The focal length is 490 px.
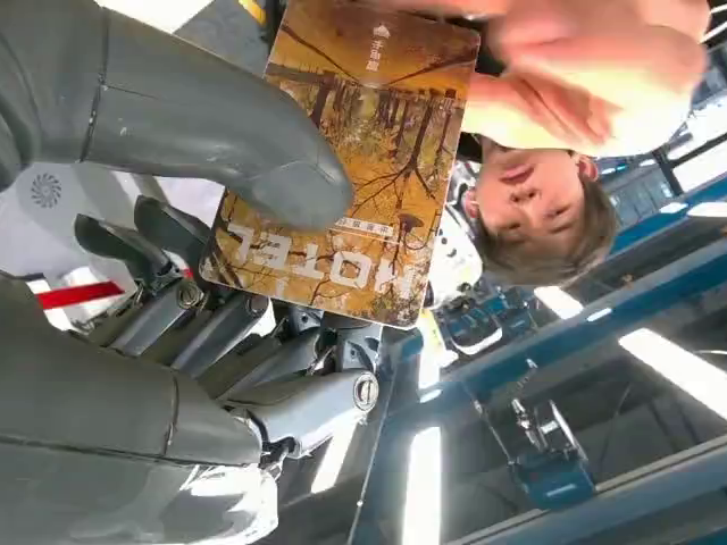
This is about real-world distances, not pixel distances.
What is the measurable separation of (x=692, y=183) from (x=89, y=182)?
5.57 m

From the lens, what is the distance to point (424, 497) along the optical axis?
299.2cm

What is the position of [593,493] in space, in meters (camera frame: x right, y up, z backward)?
(0.938, -0.906, -2.045)

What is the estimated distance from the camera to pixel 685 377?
8.584ft

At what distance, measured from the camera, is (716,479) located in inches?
79.63

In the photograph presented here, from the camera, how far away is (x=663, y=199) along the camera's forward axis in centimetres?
513.6

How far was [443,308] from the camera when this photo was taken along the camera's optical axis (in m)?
2.15

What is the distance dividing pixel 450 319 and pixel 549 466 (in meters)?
0.71

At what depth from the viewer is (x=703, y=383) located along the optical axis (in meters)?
2.49

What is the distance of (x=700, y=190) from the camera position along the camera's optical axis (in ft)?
16.54

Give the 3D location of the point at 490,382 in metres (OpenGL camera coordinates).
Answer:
(1.056, -0.923, -4.183)

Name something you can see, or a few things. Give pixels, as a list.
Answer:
- card (351, 159)

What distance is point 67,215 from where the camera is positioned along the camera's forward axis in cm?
125.2
